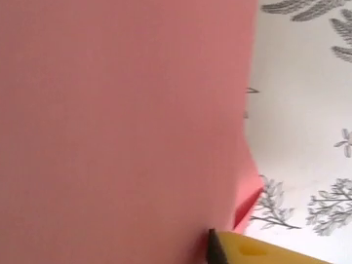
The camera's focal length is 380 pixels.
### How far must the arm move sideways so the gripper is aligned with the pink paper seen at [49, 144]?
Left by 25 millimeters.

